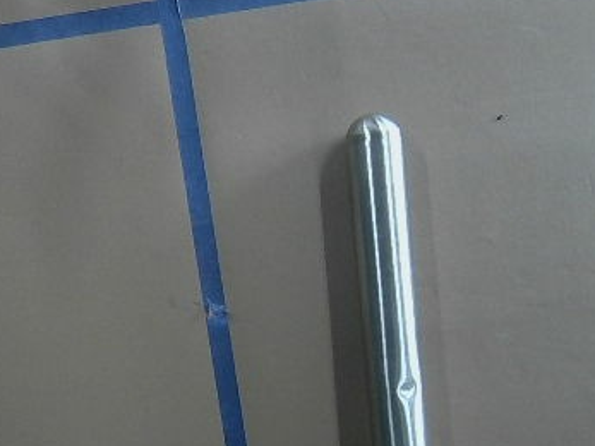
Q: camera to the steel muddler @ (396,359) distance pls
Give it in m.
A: Roughly 0.345 m.
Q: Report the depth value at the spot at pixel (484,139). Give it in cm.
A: Somewhere near 36.3 cm.
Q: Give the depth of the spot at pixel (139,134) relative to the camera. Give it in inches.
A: 13.9 in from the camera.
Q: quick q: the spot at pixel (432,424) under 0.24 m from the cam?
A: Nope
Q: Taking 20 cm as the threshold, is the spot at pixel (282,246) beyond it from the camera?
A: Yep
